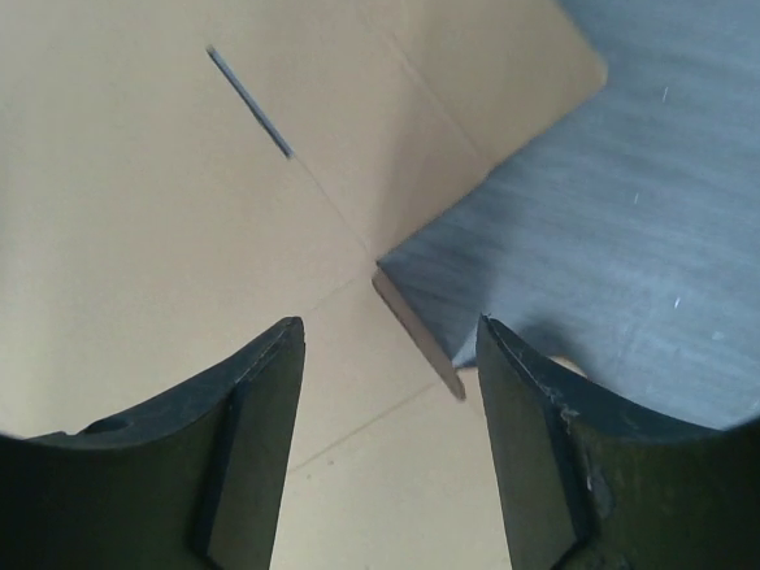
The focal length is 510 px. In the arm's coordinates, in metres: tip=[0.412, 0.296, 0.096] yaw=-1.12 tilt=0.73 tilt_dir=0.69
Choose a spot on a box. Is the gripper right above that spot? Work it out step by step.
Box: pixel (156, 231)
Where the gripper would land: (427, 274)
Offset right in the image: about -0.135 m
Offset up in the image: about 0.017 m
Image right, in the arm's axes = (cos(yaw), sin(yaw)) = (cos(-1.12), sin(-1.12)) = (0.436, -0.900)
Image up, in the arm's axes = (-sin(yaw), cos(yaw)) = (0.900, 0.436)
Move = offset right * image right + offset up * image up = -0.135 * (0.436, -0.900) + 0.017 * (0.900, 0.436) = (-0.044, 0.129) m
New position = tip + move = (0.412, 0.296) + (-0.044, 0.129) = (0.368, 0.425) m
Distance to move = sqrt((-0.044)^2 + 0.129^2) = 0.136 m
Lined up (within 0.02 m)? 0.136 >= 0.02, so no
